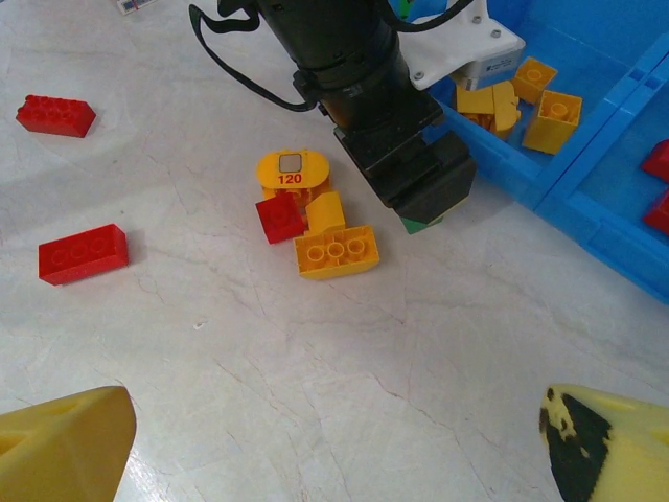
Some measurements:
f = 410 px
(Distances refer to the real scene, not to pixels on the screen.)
Straight-line distance, the spot at pixel <351, 156> to the spot at pixel <229, 368>: 18.1 cm.
The spot at pixel <202, 479> lies at roughly 28.0 cm from the camera.
Judging by eye, the spot at pixel <351, 156> is 26.2 cm from the camera.
The spot at pixel <229, 368> sits 31.0 cm from the camera.
